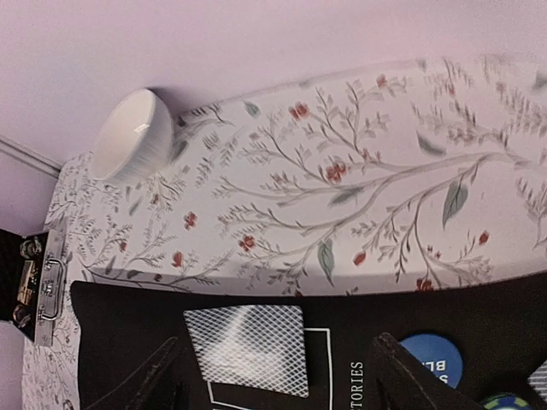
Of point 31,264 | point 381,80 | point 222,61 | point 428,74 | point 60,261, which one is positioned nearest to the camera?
point 428,74

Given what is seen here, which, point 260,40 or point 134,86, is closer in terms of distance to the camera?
point 260,40

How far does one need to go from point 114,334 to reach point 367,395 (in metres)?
0.254

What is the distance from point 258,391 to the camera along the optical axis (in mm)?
175

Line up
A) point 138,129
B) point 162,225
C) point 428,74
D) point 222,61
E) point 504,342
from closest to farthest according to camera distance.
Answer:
point 504,342 < point 428,74 < point 222,61 < point 162,225 < point 138,129

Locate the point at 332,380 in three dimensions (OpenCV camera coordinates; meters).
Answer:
(0.036, 0.111, 0.156)

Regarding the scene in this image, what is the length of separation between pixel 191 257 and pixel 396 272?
0.176m

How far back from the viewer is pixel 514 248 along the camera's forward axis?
5.38 inches

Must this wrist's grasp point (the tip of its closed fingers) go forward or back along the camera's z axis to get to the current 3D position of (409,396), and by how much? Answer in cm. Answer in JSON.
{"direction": "back", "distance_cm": 3.0}

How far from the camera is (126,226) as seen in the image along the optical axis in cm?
32.9

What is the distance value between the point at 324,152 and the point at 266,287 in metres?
0.114

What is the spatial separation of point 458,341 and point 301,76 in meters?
0.252

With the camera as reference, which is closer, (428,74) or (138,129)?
(428,74)

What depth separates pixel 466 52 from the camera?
0.611 feet

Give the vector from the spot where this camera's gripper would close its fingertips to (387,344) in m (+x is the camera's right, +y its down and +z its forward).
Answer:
(0.036, -0.006, -0.010)

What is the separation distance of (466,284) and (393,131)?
0.122 meters

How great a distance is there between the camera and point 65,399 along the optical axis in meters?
0.296

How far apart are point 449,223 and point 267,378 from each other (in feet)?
0.513

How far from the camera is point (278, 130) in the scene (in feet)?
0.851

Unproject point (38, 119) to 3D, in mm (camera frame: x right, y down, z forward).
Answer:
(-417, -148, 380)

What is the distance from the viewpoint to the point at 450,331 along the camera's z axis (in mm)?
132

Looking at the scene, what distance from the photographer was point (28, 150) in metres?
0.503

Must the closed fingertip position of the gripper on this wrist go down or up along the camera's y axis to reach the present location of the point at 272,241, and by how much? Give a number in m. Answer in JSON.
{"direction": "up", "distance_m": 0.023}

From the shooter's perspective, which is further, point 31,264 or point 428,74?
point 31,264

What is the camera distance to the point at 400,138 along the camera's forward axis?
20.0cm

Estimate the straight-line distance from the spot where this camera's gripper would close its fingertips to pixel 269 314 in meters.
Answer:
0.082

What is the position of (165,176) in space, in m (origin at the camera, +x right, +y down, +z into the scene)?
(-0.127, -0.031, 0.320)
